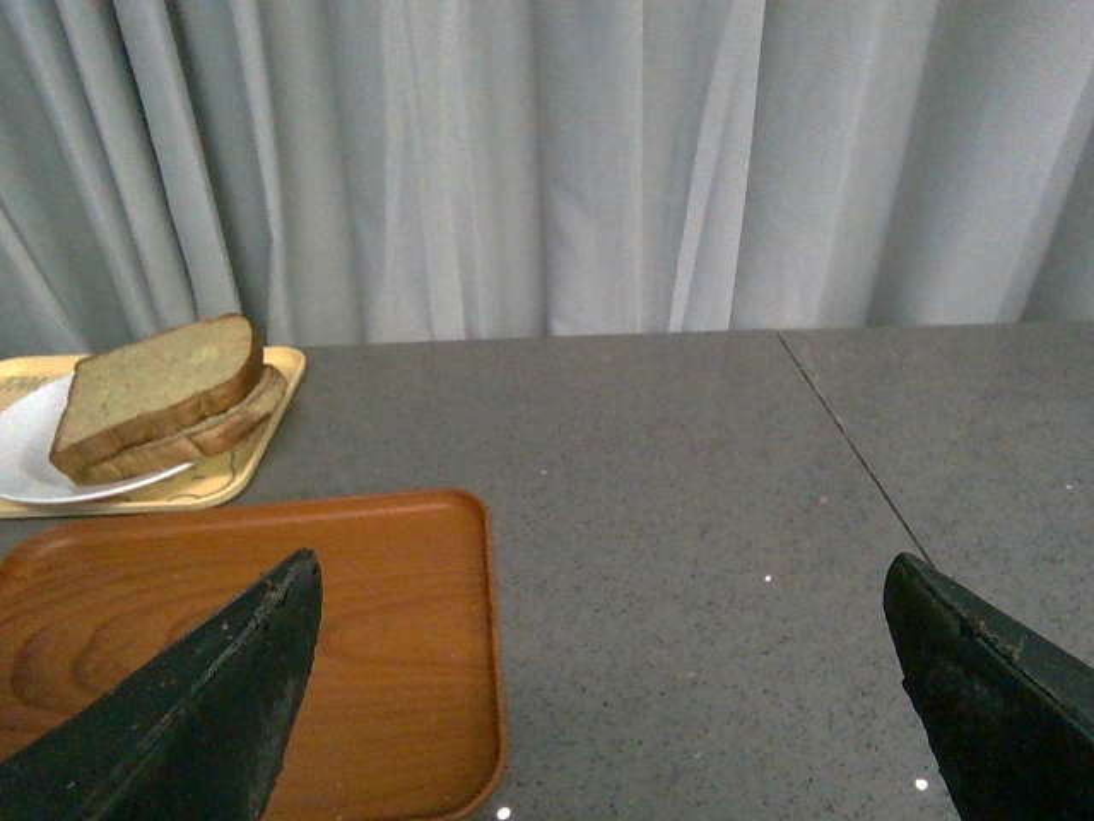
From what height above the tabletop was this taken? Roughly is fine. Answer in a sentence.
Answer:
It's 31 centimetres up.
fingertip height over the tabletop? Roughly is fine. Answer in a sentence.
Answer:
The drop is 24 centimetres.
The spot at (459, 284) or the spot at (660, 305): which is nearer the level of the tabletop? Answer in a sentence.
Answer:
The spot at (660, 305) is lower.
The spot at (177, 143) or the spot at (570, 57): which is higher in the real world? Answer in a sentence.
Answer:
The spot at (570, 57) is higher.
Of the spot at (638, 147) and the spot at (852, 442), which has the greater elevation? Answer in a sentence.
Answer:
It's the spot at (638, 147).
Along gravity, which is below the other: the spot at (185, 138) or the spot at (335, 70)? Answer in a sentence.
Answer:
It's the spot at (185, 138).
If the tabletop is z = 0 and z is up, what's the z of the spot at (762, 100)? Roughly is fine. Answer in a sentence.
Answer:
Its height is 22 centimetres.
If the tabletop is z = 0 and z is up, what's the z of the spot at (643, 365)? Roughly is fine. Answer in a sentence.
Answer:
Its height is 0 centimetres.
